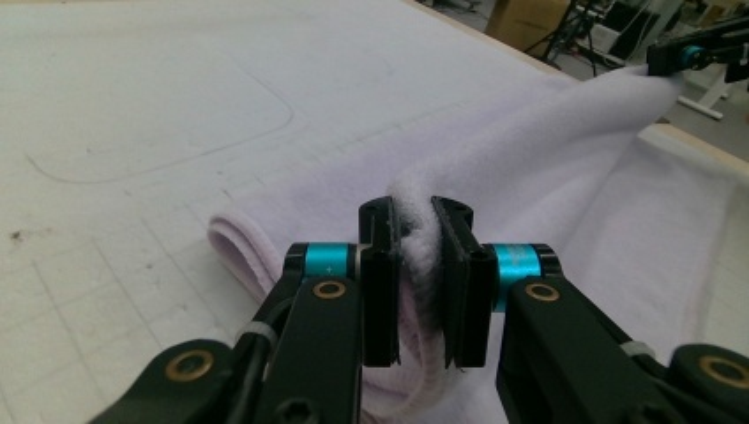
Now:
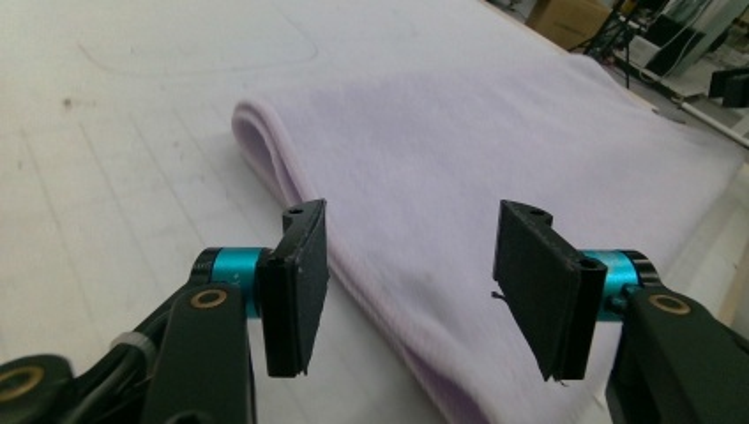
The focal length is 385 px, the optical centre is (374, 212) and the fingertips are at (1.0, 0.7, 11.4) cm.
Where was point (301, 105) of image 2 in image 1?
[284, 211]
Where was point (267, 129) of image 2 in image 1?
[251, 247]
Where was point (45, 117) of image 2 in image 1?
out of view
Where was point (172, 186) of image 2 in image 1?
[150, 326]
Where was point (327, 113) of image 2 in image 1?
[313, 213]
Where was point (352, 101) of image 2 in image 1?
[337, 189]
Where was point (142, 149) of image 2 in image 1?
[110, 282]
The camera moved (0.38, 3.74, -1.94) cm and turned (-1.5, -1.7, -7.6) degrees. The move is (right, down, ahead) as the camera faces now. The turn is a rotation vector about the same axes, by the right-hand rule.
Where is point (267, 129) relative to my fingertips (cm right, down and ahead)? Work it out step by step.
Match in image 1: (251, 247)
Lens distortion: small
Without the rotation = (251, 247) rotated by (1.5, 1.7, 7.6) degrees = (261, 221)
Parallax in y = 221 − 129 = 92 px
Pixels from centre = 221 − 212 = 9 px
Depth = (focal length × move down − pixels from centre × move ahead) / parallax = (385 × 3.74 − 9 × (-1.94)) / 92 = (1439.9 − (-17.46)) / 92 = 1457.36 / 92 = 15.8 cm
Right of the camera = (x − centre x) × depth / focal length = (267 − 374) × 15.8 / 385 = -4.4 cm
Down from the camera = (y − centre y) × depth / focal length = (129 − 212) × 15.8 / 385 = -3.4 cm
Offset = (right, down, depth) − fingertips = (-4.4, -3.4, 15.8) − (1.0, 0.7, 11.4) = (-5.4, -4.1, 4.4) cm
Between the fingers? no
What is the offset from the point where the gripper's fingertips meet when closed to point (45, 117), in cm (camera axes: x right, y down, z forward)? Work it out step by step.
Match in image 1: out of view, so can't triangulate
Depth by eye ≈ 16.5 cm
Right of the camera ≈ -14.3 cm
Down from the camera ≈ -4.1 cm
Offset = (right, down, depth) − fingertips = (-14.3, -4.1, 16.5) − (1.0, 0.7, 11.4) = (-15.3, -4.8, 5.1) cm
Between the fingers? no
